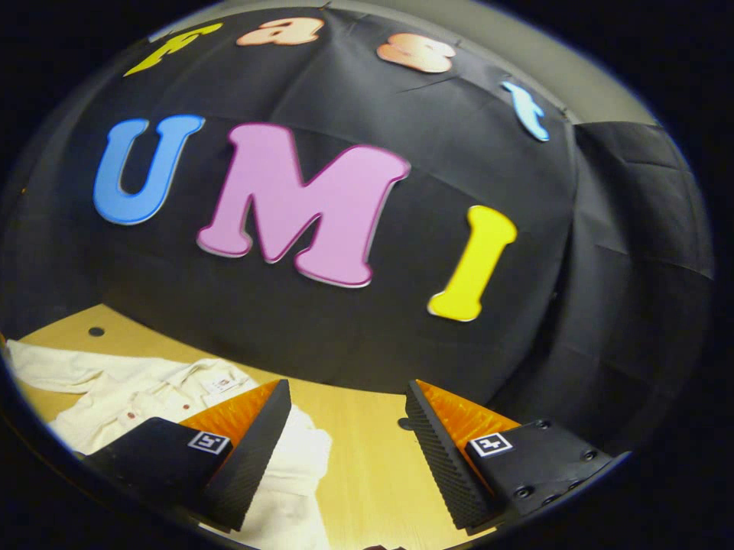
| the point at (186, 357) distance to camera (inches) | 17.7 |
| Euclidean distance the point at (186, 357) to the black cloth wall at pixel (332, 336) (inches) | 14.8 |
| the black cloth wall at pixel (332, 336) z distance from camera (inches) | 20.6 |
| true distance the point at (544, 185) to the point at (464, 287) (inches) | 17.1 |
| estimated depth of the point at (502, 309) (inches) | 23.0 |
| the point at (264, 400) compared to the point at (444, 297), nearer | point at (264, 400) |
